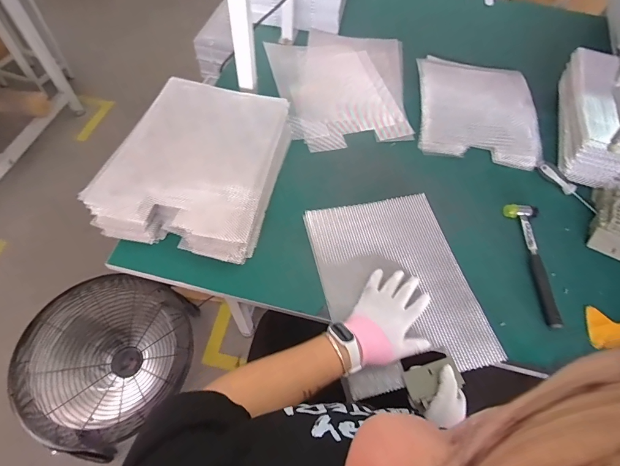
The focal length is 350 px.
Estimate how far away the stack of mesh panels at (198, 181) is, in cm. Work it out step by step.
Opposite edges: (80, 192), (260, 230)
Actual size ~ 34.8 cm
Size in pixels = sqrt((260 - 80)**2 + (230 - 192)**2) = 184 px
Depth = focal length * actual size / size in pixels = 350 * 34.8 / 184 = 66.2 cm
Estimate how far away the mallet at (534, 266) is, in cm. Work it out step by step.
Opposite edges: (514, 204), (562, 326)
Actual size ~ 24.3 cm
Size in pixels = sqrt((562 - 514)**2 + (326 - 204)**2) = 131 px
Depth = focal length * actual size / size in pixels = 350 * 24.3 / 131 = 64.9 cm
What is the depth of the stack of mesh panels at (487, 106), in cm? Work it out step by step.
Opposite edges: (421, 112), (536, 113)
Actual size ~ 28.1 cm
Size in pixels = sqrt((536 - 421)**2 + (113 - 112)**2) = 115 px
Depth = focal length * actual size / size in pixels = 350 * 28.1 / 115 = 85.5 cm
